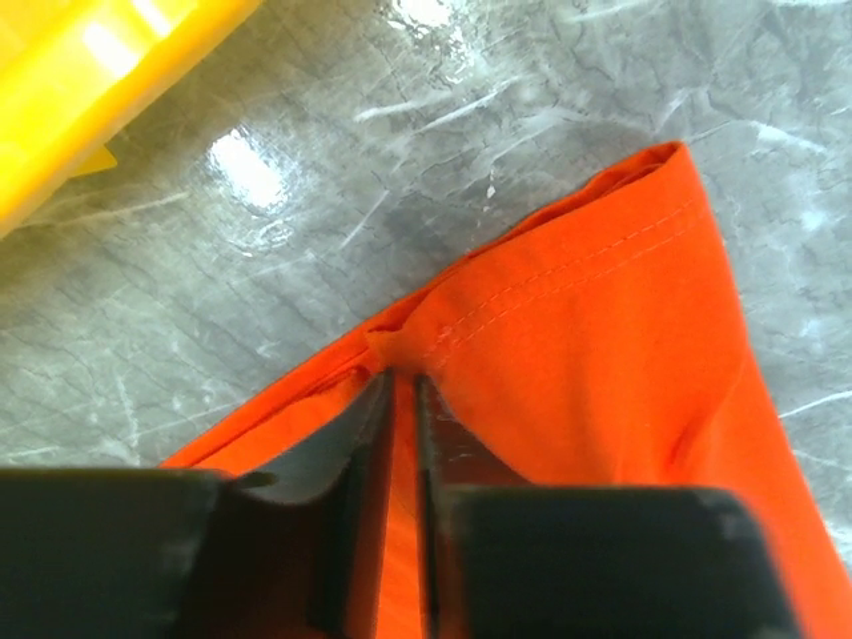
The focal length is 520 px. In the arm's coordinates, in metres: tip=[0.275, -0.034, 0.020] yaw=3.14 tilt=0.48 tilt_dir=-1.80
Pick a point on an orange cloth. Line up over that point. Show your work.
Orange cloth: pixel (583, 340)
Where the gripper would land: (401, 372)
Error right in the image ≈ 0.054 m
Error up in the image ≈ 0.010 m
Image right, in the arm's axes = (cos(yaw), sin(yaw)) = (cos(3.14), sin(3.14)) = (-1.000, 0.002)
Image up, in the arm's axes = (-sin(yaw), cos(yaw)) = (-0.002, -1.000)
Move = error right × image right + error up × image up = 0.054 × (-1.000, 0.002) + 0.010 × (-0.002, -1.000) = (-0.054, -0.010) m
Target = tip + move = (0.275, -0.034) + (-0.054, -0.010) = (0.221, -0.044) m
Distance to move = √((-0.054)² + (-0.010)²) = 0.055 m
Lined up before the move (within 0.02 m)? 0.055 ≥ 0.02, so no
